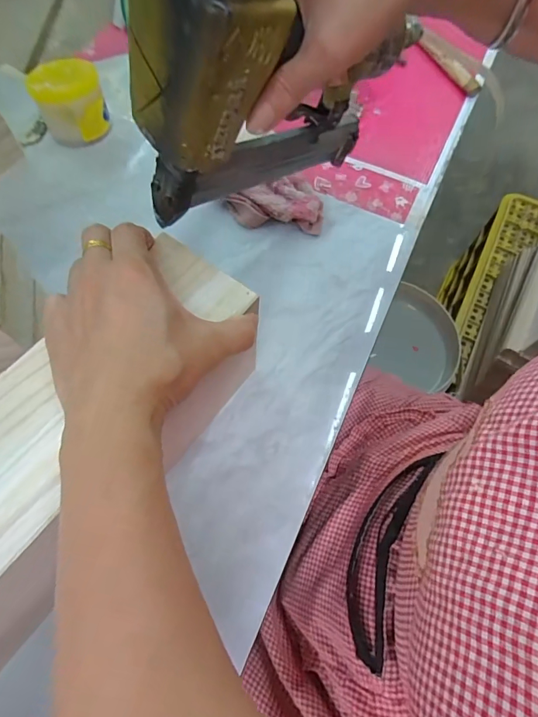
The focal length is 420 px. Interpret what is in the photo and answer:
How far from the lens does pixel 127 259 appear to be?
0.245m

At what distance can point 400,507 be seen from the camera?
335 mm

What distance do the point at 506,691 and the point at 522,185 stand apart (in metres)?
1.884

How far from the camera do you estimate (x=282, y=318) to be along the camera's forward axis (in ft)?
1.408

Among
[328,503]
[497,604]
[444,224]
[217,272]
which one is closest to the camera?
[497,604]

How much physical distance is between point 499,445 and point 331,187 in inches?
16.70

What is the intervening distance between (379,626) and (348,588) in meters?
0.038

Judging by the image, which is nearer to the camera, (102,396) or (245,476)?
(102,396)

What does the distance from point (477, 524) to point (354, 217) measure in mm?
391

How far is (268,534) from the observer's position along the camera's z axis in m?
0.343

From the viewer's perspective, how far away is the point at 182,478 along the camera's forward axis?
13.86 inches

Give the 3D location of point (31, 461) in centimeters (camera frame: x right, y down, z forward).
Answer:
(-13.6, 5.9, 23.9)

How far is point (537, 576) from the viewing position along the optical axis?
0.494 feet

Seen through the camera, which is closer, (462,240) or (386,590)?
(386,590)

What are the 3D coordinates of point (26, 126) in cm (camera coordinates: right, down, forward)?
(-30.3, -29.0, 52.1)

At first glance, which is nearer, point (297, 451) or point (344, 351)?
point (297, 451)

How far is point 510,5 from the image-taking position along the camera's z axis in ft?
0.764

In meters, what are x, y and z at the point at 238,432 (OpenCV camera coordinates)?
(-0.027, 0.067, 0.375)

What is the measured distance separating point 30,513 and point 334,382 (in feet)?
0.881

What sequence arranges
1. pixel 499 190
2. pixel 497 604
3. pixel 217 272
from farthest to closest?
pixel 499 190 → pixel 217 272 → pixel 497 604

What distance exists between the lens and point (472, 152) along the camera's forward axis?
1444 millimetres

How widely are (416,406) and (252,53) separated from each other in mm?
375

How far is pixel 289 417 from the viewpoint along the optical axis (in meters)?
0.385
